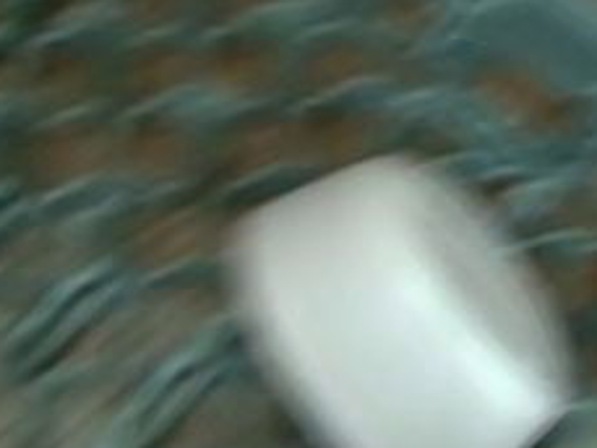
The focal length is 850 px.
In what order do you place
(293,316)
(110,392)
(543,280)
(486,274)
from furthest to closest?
(543,280) > (110,392) > (486,274) > (293,316)

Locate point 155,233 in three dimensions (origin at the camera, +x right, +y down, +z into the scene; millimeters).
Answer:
(-59, 4, 344)

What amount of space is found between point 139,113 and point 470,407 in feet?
0.633

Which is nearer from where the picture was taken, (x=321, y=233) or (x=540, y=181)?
(x=321, y=233)

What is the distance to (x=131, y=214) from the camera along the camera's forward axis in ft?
1.132

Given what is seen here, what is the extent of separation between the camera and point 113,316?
33.1 centimetres

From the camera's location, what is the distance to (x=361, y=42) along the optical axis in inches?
14.92

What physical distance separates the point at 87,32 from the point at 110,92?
3.0 cm

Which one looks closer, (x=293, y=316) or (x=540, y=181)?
(x=293, y=316)

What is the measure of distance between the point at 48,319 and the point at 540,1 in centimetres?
24.0

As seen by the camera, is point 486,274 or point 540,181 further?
point 540,181

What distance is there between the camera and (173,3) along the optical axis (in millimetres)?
376

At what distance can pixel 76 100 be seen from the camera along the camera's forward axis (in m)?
0.357

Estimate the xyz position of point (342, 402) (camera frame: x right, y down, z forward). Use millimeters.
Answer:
(12, 50, 237)

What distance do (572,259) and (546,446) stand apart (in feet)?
0.292

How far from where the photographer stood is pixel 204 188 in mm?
352

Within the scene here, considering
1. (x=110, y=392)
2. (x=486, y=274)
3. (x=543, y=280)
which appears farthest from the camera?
(x=543, y=280)

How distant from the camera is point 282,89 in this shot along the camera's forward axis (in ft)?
1.213

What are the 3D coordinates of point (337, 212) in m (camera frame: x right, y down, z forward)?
(0.011, -0.003, 0.250)

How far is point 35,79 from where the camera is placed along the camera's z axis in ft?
1.169

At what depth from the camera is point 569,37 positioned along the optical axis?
36.2cm

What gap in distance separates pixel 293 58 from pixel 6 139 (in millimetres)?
127

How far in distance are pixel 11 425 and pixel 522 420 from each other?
0.187 meters
